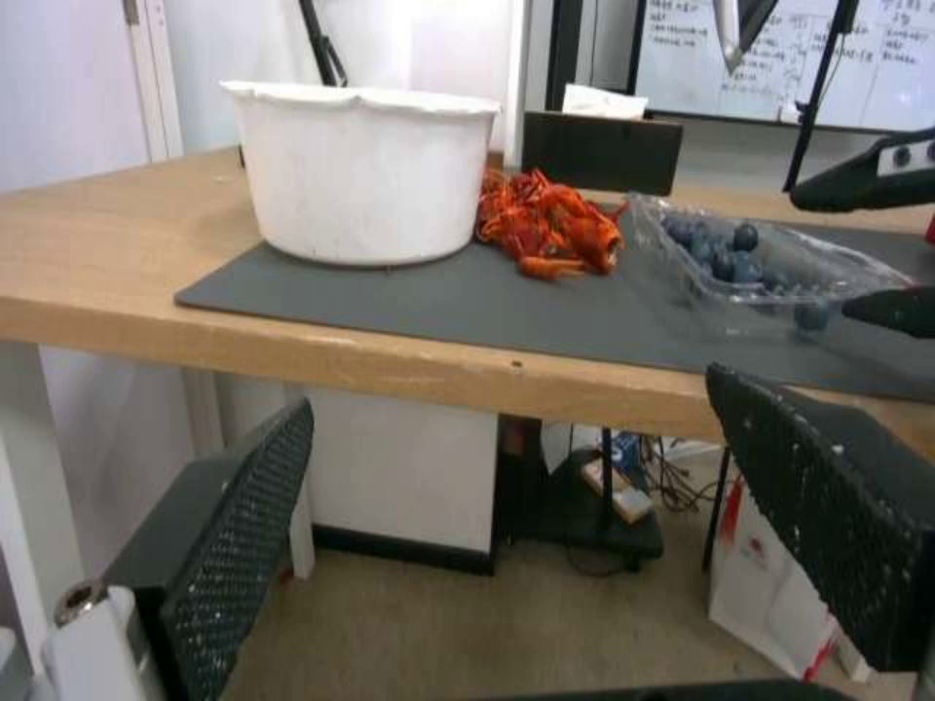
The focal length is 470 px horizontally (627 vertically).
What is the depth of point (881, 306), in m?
0.246
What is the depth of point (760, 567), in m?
1.019
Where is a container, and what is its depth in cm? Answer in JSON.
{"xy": [365, 173], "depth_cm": 32.1}
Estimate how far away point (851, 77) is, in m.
2.158
